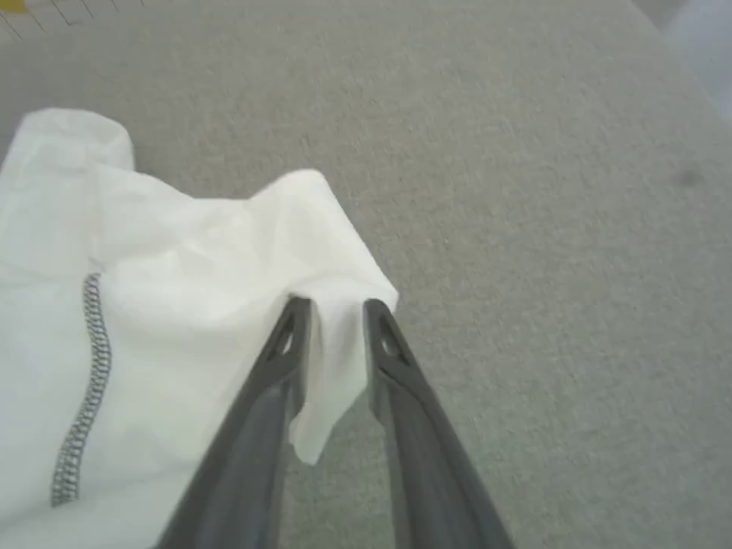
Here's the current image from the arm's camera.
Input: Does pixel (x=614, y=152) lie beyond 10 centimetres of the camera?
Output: yes
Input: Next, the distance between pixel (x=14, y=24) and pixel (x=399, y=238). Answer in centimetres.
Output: I'd say 87.9 centimetres.
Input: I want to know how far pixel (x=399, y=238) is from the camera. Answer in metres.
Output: It's roughly 0.187 metres from the lens.
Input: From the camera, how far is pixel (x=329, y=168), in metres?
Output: Somewhere near 0.197 metres.
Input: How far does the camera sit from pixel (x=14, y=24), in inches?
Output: Close to 22.9 inches.
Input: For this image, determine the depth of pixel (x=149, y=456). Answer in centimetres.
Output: It's 14.0 centimetres away.
